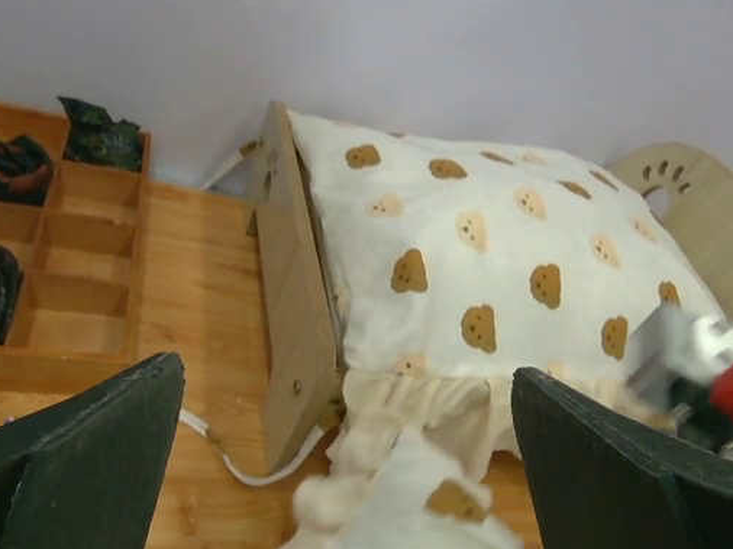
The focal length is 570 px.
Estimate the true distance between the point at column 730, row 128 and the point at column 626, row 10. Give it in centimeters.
25.9 cm.
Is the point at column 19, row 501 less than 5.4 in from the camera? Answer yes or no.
Yes.
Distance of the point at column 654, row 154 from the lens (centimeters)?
74.5 cm.
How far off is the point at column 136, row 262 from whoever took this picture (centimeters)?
51.5 cm.
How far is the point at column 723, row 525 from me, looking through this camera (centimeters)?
6.5 cm.
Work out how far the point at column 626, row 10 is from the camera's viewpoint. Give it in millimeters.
668 mm.
